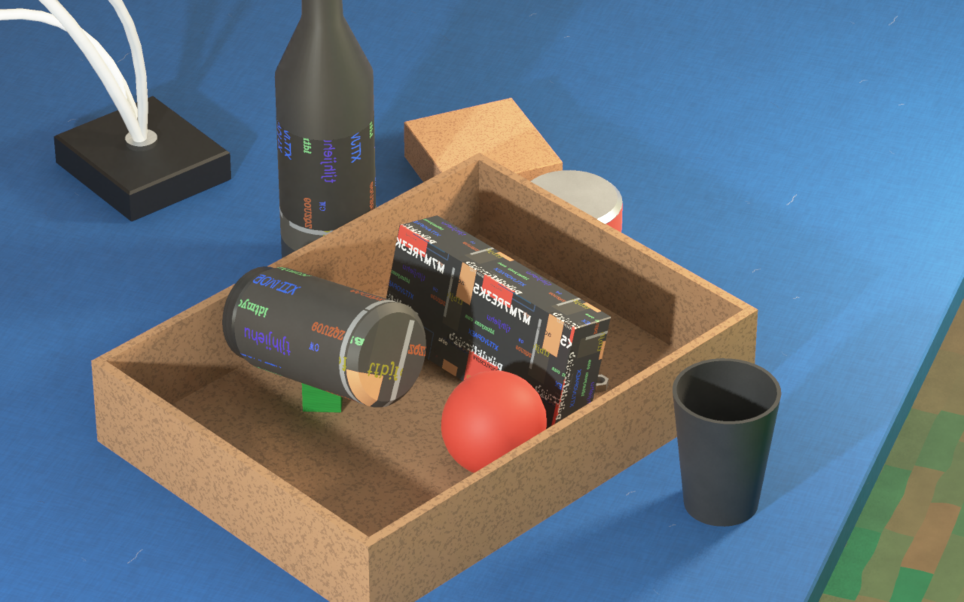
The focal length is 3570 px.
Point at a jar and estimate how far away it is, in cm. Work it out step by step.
Pixel: (324, 335)
Edge pixels: (307, 383), (340, 284)
Size in the image = sqrt((340 - 307)^2 + (383 - 284)^2) = 104 px
Physical size: about 7.7 cm
Distance from the camera = focal length * physical size / size in the image = 3570 * 7.7 / 104 = 264.3 cm
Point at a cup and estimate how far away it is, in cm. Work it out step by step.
Pixel: (724, 437)
Edge pixels: (699, 521), (733, 359)
Size in the image = sqrt((733 - 699)^2 + (521 - 359)^2) = 166 px
Physical size: about 12.1 cm
Distance from the camera = focal length * physical size / size in the image = 3570 * 12.1 / 166 = 260.2 cm
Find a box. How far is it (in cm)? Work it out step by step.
Pixel: (497, 315)
Edge pixels: (458, 377), (523, 266)
Size in the image = sqrt((523 - 458)^2 + (377 - 266)^2) = 129 px
Physical size: about 10.0 cm
Distance from the camera = focal length * physical size / size in the image = 3570 * 10.0 / 129 = 276.7 cm
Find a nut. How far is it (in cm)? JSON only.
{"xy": [602, 384], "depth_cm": 271.6}
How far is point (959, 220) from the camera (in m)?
2.913
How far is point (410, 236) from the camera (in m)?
2.723
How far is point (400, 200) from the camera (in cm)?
280.2
